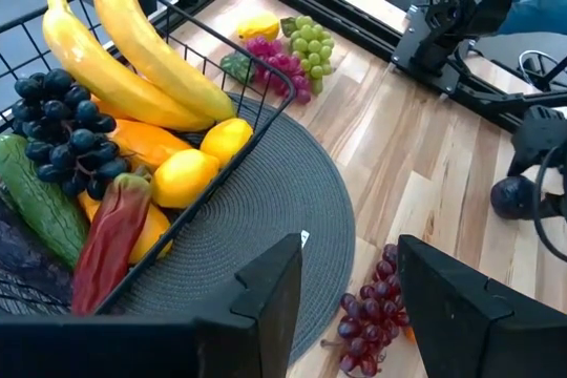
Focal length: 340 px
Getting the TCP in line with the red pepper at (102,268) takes 18.3 cm to the left and 9.0 cm down.
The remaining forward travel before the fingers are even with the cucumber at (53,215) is 16.2 cm.
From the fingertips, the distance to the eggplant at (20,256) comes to 28.6 cm.
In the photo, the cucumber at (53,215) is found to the left of the gripper.
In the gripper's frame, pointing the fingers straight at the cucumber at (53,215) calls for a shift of 23.9 cm to the left and 6.0 cm down.
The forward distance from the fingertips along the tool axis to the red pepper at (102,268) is 12.9 cm.
